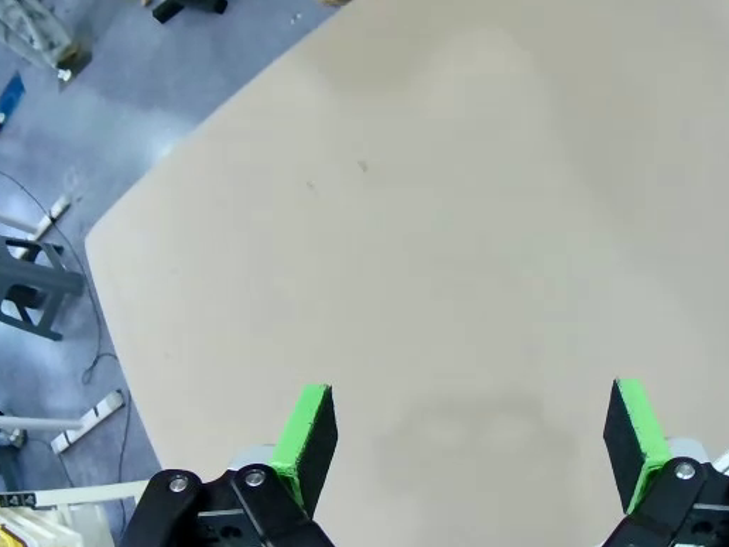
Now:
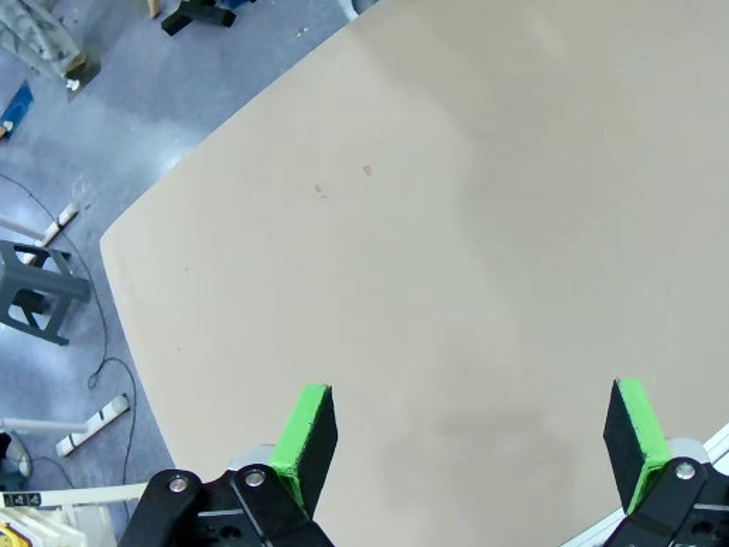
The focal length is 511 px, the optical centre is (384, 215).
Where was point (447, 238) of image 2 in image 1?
[451, 237]
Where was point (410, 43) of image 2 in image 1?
[410, 27]
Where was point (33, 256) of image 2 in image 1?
[25, 250]
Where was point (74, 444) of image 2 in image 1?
[69, 441]
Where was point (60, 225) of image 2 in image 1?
[52, 218]
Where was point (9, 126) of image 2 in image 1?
[0, 118]
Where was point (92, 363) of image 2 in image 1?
[86, 359]
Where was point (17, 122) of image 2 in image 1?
[9, 113]
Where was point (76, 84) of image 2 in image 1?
[68, 74]
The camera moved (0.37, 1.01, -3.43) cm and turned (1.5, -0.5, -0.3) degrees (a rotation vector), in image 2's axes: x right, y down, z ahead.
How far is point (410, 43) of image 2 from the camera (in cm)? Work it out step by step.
Same point in image 1: (410, 27)
Lens distortion: too large to triangulate
Depth by eye ≈ 55.9 cm
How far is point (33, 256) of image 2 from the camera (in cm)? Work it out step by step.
Same point in image 1: (25, 250)
Lens distortion: too large to triangulate
Depth by eye ≈ 185.4 cm
